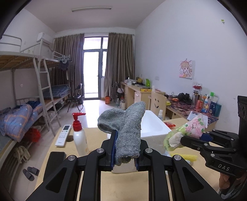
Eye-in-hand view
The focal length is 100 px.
### Of the two, the white remote at column 62, row 135 and the surface at column 143, row 50, which one is farther back?
I think the surface at column 143, row 50.

### Let me know the depth of the surface at column 80, row 67. (in centimetres) No need to be exact.
The camera is 305 cm from the surface at column 80, row 67.

### Determine whether the folded grey knitted cloth at column 128, row 131 is positioned farther from the camera than the surface at column 160, row 122.
No.

### The surface at column 124, row 117 vs the surface at column 76, row 97: is the first one farther from the camera?
No.

### How far is the surface at column 201, row 116 from me, looking through this camera? (in centimetres) No need to be exact.
Estimated at 12 cm.

### Is the surface at column 118, row 25 at less than 440 cm from the camera?
Yes.

### For the log: distance between the folded grey knitted cloth at column 128, row 131 and the white remote at column 62, row 135? (in centimetres) No need to be exact.
I'd say 46 cm.

